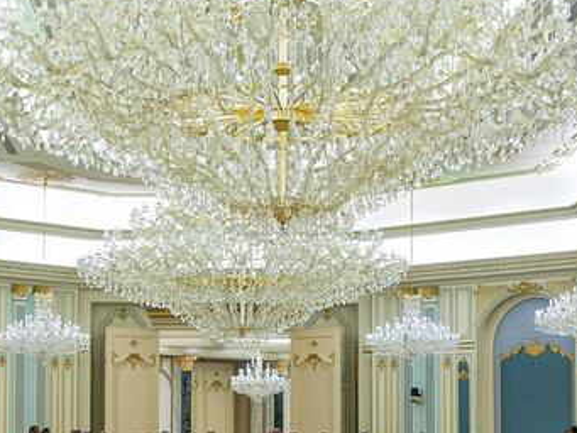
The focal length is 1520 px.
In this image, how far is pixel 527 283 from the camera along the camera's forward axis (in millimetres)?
25681

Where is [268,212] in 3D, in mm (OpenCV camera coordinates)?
(-150, -31, 11210)

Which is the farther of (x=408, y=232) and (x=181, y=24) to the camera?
(x=408, y=232)

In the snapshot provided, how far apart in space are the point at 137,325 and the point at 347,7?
66.5ft

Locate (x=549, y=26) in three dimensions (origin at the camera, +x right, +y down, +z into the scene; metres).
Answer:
(1.60, -1.17, 9.35)

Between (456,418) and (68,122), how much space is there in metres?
17.2

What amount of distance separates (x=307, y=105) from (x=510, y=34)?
59.1 inches

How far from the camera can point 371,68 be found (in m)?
9.09

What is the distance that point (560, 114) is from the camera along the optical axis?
10.1 metres

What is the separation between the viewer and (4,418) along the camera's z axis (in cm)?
2618

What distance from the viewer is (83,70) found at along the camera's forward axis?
30.9ft

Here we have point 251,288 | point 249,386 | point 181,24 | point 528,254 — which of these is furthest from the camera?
point 249,386

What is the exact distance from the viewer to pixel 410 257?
2740 cm

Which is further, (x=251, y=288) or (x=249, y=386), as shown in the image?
(x=249, y=386)

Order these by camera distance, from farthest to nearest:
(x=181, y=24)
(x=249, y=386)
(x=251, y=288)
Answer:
1. (x=249, y=386)
2. (x=251, y=288)
3. (x=181, y=24)

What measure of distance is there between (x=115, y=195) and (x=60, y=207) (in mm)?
1039

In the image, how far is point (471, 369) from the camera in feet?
86.2

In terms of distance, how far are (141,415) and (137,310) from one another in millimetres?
1971

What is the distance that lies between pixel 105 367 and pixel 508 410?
24.0 ft

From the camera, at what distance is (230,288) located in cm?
1825

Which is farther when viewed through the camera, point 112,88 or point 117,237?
point 117,237

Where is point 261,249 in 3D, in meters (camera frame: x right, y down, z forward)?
(-0.34, 0.41, 19.05)

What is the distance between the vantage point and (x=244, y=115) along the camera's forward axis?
9993mm
